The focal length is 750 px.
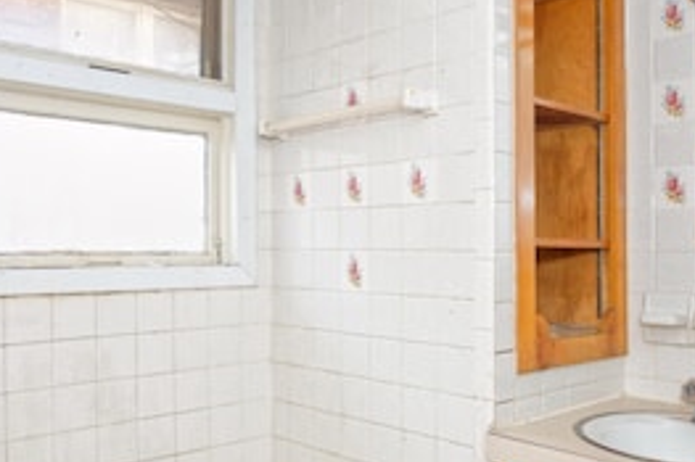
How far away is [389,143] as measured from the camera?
188 centimetres

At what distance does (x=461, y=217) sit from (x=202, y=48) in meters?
0.94

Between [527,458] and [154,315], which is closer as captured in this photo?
[527,458]

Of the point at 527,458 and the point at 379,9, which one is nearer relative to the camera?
the point at 527,458

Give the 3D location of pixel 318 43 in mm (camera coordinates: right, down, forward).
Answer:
(-82, -508, 2061)

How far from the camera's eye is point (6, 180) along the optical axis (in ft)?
5.82

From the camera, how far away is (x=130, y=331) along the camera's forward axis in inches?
75.0

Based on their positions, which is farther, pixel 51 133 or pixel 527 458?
pixel 51 133

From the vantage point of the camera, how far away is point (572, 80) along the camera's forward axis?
2.07 meters

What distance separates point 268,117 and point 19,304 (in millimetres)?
873

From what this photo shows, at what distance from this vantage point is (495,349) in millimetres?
1668

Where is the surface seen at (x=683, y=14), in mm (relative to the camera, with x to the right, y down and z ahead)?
(834, -538, 1927)

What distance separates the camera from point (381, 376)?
189cm

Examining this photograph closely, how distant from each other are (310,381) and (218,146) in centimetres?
72

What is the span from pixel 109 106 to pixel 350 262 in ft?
2.45

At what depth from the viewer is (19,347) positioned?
67.4 inches

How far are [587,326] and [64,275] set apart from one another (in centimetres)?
134

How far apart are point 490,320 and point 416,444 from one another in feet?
1.24

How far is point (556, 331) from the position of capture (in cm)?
196

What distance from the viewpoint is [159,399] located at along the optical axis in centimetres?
196

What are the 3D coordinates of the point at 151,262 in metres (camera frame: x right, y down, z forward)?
(-0.53, 0.09, 1.99)
